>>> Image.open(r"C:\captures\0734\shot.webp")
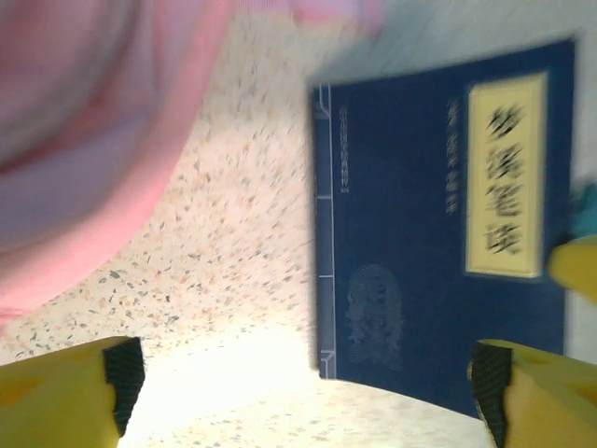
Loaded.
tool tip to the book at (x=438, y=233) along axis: 10.3cm
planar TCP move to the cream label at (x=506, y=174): 9.6cm right and 1.6cm up
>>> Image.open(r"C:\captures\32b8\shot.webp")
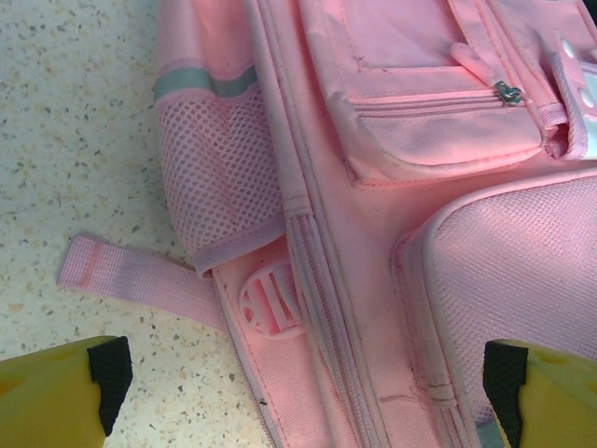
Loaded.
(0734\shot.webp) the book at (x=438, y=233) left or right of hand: right
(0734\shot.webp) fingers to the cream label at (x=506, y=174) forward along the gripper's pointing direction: 9.7cm
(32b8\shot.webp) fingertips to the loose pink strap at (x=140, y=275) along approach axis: 8.7cm
